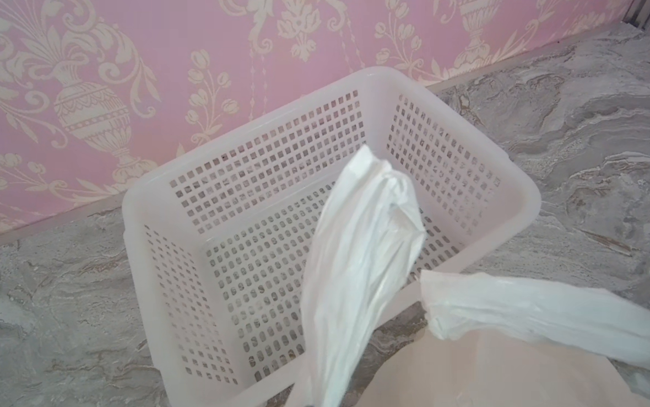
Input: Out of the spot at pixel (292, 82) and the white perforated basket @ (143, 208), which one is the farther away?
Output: The spot at pixel (292, 82)
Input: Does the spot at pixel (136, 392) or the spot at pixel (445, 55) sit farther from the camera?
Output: The spot at pixel (445, 55)
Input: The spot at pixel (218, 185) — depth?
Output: 0.444 m
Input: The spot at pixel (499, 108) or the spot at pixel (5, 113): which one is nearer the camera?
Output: The spot at pixel (5, 113)
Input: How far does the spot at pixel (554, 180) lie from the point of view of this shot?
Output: 0.465 m
